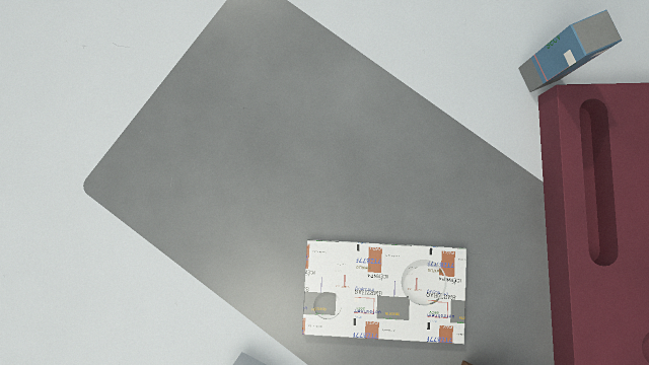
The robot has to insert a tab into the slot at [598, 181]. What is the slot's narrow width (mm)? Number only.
20
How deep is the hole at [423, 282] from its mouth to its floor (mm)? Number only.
5
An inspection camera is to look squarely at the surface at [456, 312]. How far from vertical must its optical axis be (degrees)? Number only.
0
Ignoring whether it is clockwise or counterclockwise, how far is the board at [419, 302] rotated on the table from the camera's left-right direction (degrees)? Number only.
3
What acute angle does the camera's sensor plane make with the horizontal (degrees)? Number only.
5
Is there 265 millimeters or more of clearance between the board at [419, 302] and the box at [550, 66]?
No
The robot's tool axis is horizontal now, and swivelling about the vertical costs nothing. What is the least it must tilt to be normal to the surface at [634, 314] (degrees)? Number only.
90
